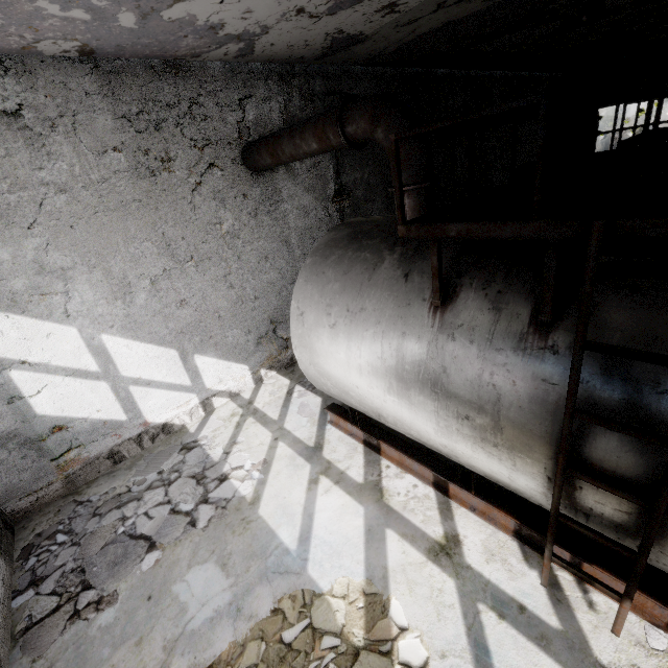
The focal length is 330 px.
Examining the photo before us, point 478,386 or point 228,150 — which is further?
point 228,150

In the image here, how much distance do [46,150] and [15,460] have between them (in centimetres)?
522

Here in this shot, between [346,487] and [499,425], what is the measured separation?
9.93ft

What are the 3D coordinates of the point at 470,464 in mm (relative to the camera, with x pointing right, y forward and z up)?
(1644, 4031, -1581)

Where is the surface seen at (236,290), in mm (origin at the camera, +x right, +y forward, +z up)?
(-2293, 7848, 1018)

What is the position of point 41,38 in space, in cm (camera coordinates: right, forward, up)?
(-401, 457, 405)

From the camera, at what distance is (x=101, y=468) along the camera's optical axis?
6.74 metres

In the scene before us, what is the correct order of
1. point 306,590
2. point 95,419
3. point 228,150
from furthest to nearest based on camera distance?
1. point 228,150
2. point 95,419
3. point 306,590

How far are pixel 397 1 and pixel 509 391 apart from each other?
21.9 feet

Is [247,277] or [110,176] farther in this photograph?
[247,277]

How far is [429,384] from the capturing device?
3.75 meters

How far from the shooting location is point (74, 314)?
593 centimetres

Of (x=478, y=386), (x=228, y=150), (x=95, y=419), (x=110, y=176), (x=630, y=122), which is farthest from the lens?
(x=630, y=122)

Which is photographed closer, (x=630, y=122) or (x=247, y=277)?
(x=247, y=277)

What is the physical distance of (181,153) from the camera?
6.50m

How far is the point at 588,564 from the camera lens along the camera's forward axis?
3566mm

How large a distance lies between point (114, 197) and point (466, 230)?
6.17 metres

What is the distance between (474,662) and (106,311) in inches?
289

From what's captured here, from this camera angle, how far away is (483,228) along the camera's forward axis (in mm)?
2543

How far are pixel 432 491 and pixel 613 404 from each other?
319 centimetres

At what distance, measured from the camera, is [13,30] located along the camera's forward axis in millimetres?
4285

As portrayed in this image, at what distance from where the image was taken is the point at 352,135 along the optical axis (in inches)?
197

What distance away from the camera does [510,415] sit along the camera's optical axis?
312cm
